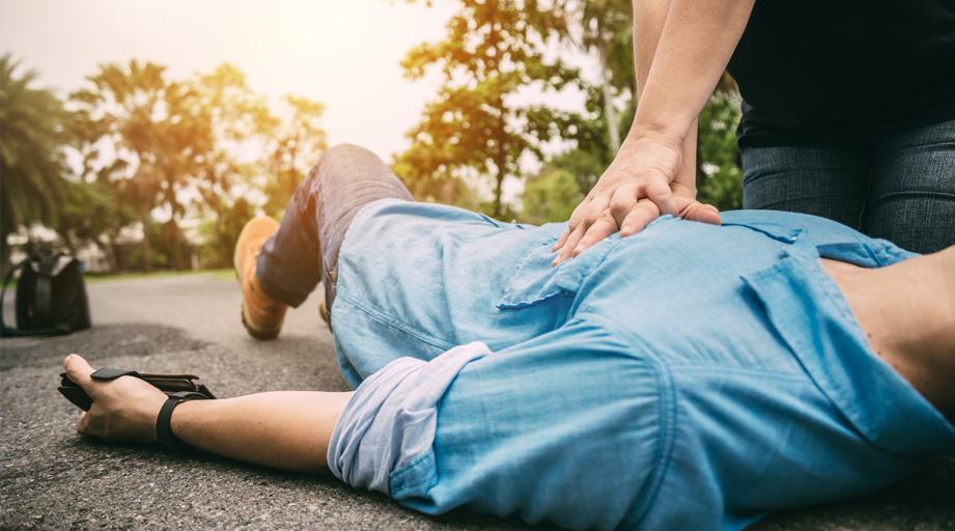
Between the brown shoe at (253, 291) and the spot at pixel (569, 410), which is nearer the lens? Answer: the spot at pixel (569, 410)
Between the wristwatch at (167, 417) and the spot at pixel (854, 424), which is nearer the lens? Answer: the spot at pixel (854, 424)
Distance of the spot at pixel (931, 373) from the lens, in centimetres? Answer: 46.1 centimetres
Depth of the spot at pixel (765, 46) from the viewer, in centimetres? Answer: 83.7 centimetres
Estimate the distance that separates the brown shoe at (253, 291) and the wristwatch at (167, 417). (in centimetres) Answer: 63.2 centimetres
